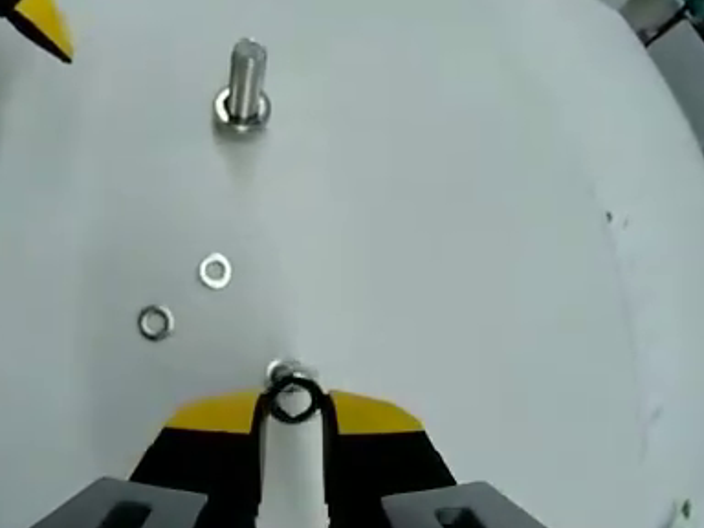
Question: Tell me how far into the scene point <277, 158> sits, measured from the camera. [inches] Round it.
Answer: 9

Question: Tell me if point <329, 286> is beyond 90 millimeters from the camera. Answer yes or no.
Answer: yes

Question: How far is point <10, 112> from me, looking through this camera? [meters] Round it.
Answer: 0.18

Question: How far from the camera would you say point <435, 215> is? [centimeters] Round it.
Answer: 26

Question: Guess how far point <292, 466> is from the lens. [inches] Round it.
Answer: 7

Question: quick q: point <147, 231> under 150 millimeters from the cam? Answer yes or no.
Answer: no

